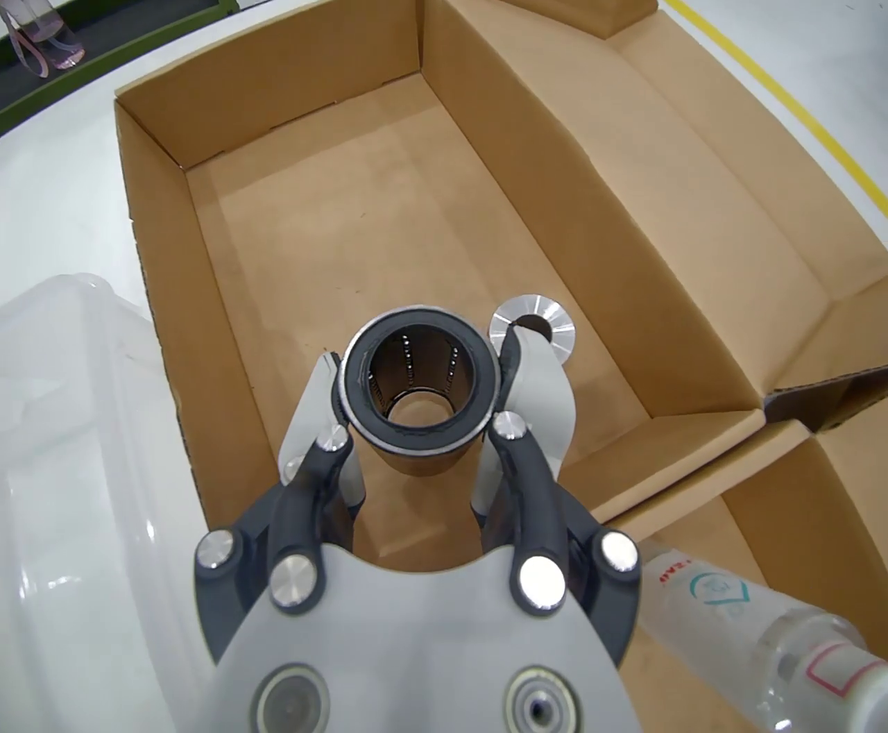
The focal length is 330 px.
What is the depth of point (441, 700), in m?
0.04
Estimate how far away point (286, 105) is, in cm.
23.7
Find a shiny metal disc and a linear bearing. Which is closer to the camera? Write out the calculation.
Shiny metal disc: pixel (555, 326), depth ≈ 14.8 cm
Linear bearing: pixel (420, 436), depth ≈ 10.0 cm
Compare the depths: 10.0 < 14.8
Closer to the camera: linear bearing
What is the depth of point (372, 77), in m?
0.24
